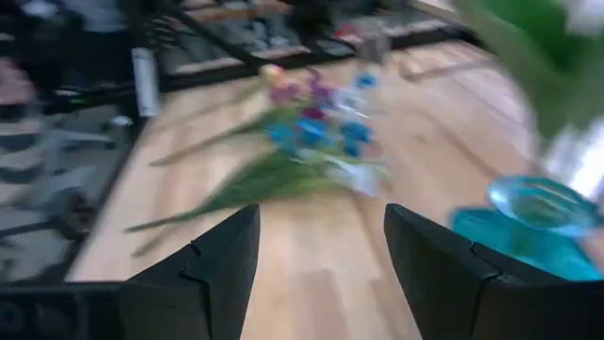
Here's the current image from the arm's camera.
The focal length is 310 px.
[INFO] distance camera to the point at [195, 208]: 0.39 metres
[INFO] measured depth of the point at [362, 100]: 0.31 metres
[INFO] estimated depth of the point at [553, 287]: 0.04 metres
